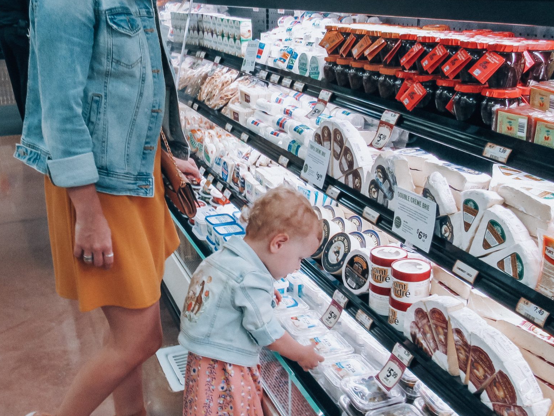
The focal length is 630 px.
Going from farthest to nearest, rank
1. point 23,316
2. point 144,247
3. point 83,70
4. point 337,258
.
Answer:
1. point 23,316
2. point 337,258
3. point 144,247
4. point 83,70

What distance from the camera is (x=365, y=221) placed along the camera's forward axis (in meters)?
2.46

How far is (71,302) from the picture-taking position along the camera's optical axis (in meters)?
3.45

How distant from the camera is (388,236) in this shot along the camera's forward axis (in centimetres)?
234

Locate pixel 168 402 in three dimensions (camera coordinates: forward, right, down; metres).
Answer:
(2.58, -0.45, 0.81)

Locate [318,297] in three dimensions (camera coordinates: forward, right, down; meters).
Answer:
(2.47, 0.16, 0.35)

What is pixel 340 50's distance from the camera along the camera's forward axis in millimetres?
2121

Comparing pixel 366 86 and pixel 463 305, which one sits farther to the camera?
pixel 366 86

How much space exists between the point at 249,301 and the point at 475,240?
0.64 metres

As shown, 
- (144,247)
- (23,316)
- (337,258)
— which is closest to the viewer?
(144,247)

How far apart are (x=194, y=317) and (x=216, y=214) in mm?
1183

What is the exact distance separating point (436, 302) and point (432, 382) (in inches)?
7.9

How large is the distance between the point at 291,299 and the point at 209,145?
1329 mm

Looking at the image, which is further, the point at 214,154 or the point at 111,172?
the point at 214,154

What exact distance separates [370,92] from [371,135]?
226 millimetres

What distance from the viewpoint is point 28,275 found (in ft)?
12.3

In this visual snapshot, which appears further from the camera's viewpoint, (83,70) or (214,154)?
(214,154)

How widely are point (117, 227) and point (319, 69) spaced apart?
39.8 inches

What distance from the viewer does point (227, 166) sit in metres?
3.20

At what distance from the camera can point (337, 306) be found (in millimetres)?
2007

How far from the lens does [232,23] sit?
10.3ft

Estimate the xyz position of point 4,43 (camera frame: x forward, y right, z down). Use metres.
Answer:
(5.25, -2.33, -1.41)

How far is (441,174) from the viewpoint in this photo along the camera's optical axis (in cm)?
165
